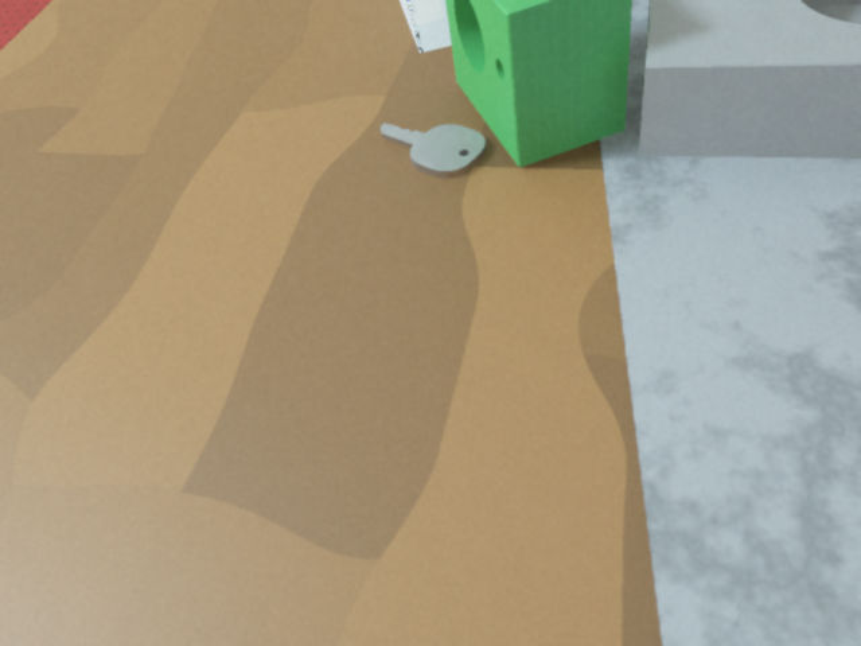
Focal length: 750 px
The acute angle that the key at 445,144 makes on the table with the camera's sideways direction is 38 deg.
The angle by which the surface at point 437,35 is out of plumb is 46 deg.
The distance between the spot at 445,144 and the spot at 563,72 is 2.1 inches.
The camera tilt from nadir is 41 deg.
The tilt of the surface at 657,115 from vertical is 0 deg.
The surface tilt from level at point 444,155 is 0 deg.
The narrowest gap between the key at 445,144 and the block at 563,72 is 0.2 inches.
